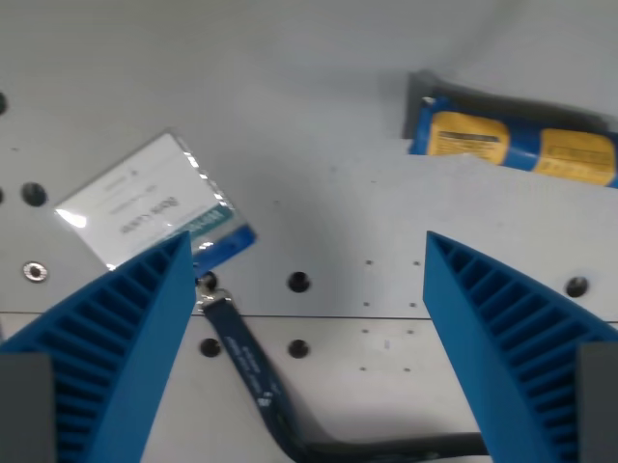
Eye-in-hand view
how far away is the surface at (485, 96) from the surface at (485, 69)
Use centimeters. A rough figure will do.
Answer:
The Euclidean distance from the surface at (485, 69) to the surface at (485, 96) measures 2 cm.
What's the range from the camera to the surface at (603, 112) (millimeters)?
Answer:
The estimated depth of the surface at (603, 112) from the camera is 398 mm.
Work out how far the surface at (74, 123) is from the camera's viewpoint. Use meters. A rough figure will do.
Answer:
The z-distance from the camera to the surface at (74, 123) is 0.40 m.
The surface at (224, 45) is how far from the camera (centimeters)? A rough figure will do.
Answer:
The distance from the camera to the surface at (224, 45) is 38 cm.
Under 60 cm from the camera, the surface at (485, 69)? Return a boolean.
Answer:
True
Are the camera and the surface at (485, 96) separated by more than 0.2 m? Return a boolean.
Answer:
True
